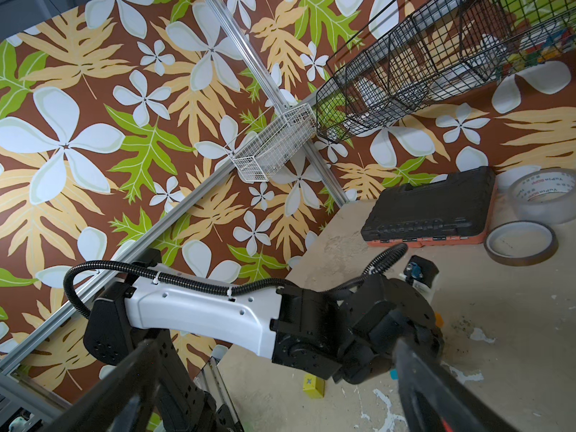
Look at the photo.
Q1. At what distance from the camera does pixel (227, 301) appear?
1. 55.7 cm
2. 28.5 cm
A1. 2

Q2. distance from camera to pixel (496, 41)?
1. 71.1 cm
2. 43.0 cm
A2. 2

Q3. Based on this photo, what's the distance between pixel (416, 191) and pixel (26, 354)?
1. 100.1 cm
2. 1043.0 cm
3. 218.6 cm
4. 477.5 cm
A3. 1

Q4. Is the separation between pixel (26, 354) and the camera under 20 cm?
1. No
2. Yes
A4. 1

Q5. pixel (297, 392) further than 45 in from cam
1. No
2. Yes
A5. 1

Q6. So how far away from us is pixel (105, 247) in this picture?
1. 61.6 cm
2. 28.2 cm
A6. 1

